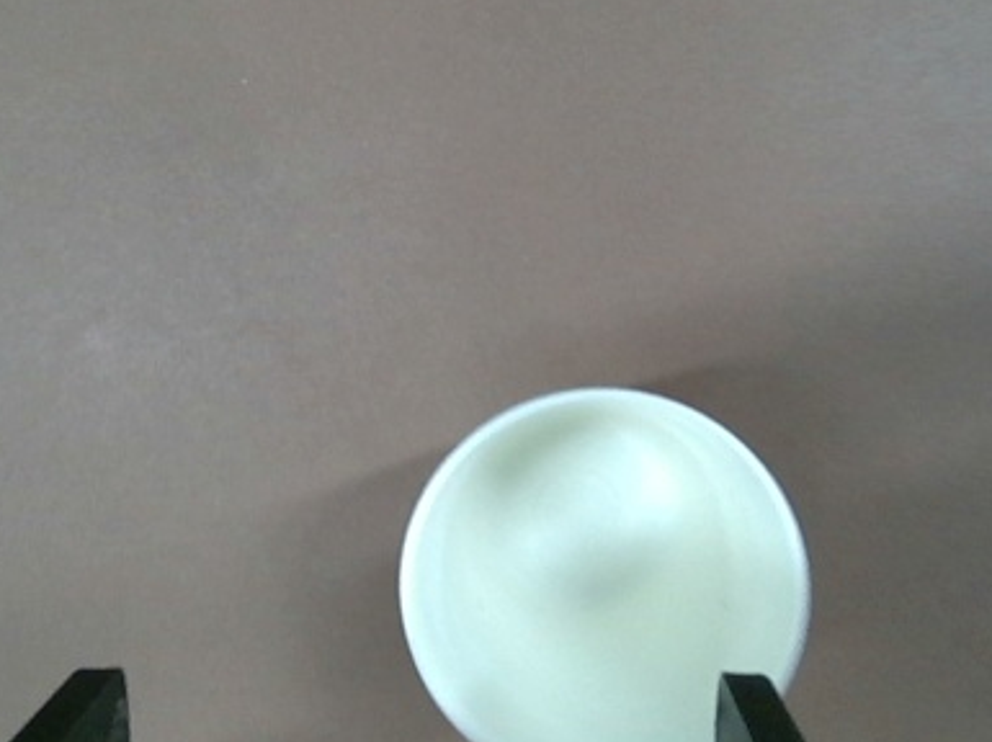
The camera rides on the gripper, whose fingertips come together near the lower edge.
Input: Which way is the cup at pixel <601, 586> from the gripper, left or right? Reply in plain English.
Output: From the hand's current position, the cup at pixel <601, 586> is to the right.
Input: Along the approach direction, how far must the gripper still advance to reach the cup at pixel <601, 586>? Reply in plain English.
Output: In the gripper's forward direction, the gap from the tips to the cup at pixel <601, 586> measures 9.7 cm.
